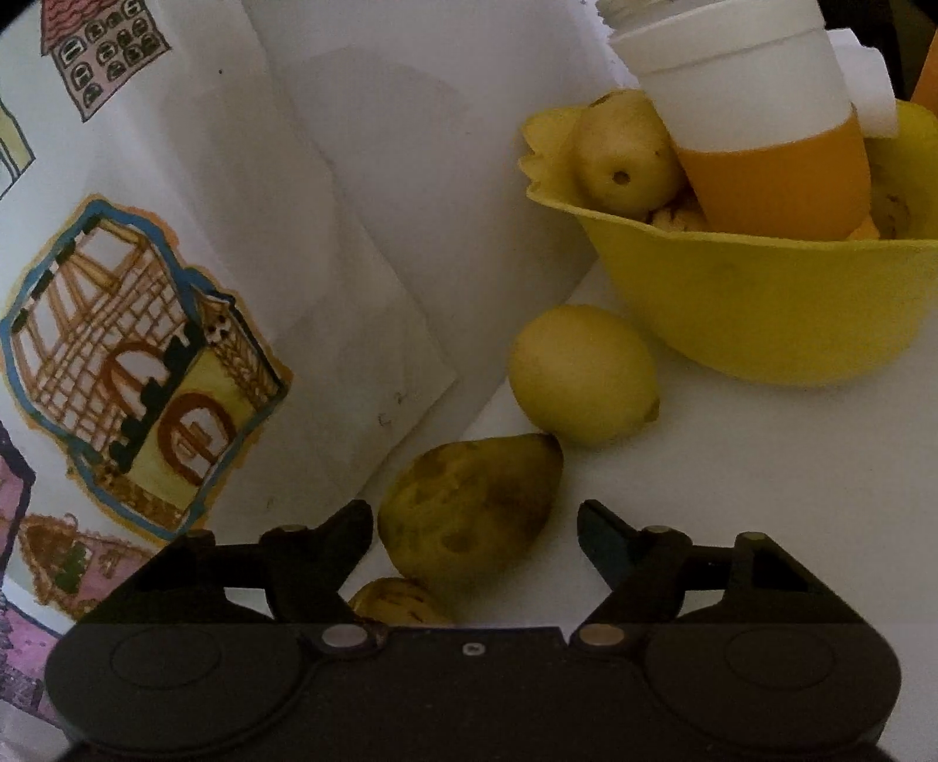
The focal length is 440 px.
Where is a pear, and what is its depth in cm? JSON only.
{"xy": [467, 509], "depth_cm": 13.8}
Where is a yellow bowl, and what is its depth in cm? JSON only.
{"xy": [770, 310], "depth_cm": 10.7}
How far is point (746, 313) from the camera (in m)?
0.115
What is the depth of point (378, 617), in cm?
12.6
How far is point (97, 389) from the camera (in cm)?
9.6
